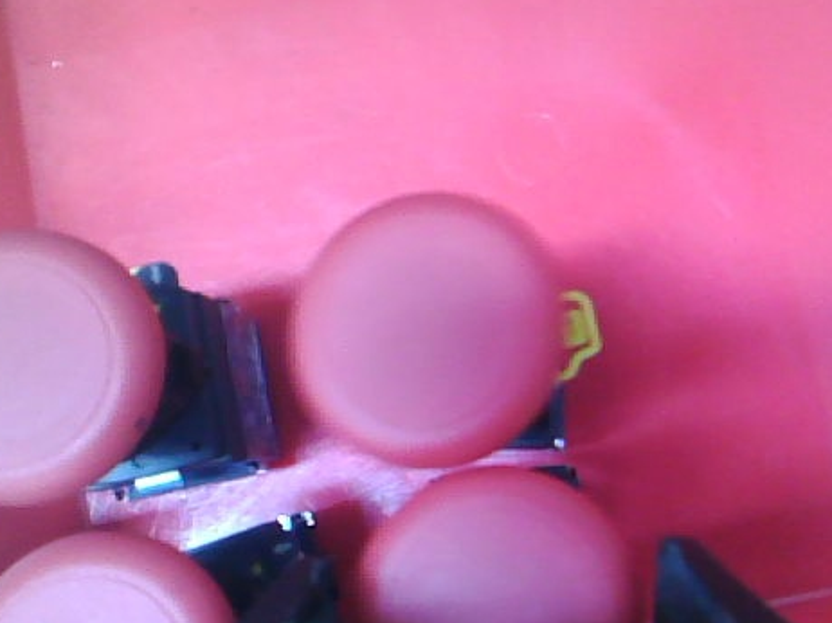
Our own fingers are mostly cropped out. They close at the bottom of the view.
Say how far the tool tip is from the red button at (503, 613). around 0.4 cm
